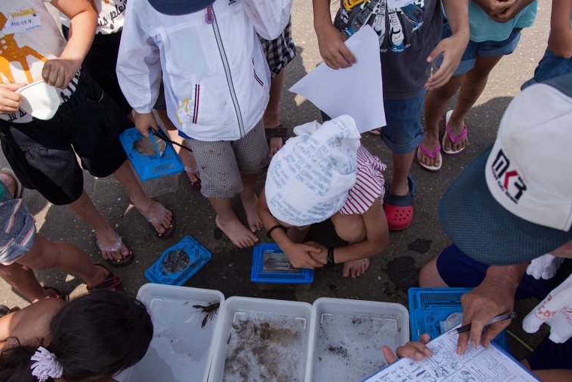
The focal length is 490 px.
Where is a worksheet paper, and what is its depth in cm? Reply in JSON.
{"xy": [350, 83], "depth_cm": 112.0}
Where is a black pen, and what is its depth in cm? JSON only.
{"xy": [489, 323], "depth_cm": 96.2}
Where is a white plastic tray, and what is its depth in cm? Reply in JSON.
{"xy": [345, 356], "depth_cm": 123.7}
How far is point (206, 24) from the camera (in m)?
1.011
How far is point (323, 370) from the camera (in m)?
1.227
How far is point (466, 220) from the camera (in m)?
0.766
